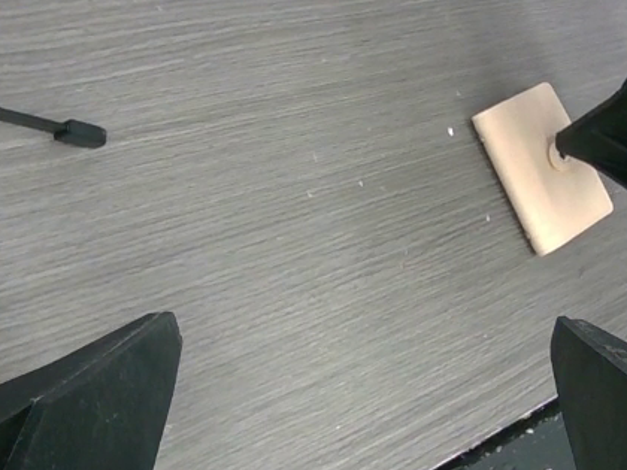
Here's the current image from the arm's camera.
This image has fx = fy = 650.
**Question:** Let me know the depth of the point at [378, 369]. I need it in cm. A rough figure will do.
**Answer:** 37

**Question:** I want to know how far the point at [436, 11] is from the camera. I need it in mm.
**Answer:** 436

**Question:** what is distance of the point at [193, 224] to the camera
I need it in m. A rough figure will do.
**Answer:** 0.34

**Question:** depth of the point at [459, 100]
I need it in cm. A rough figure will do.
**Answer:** 43

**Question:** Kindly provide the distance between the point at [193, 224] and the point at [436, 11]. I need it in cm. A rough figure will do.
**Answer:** 23

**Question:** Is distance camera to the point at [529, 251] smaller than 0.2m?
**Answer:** No

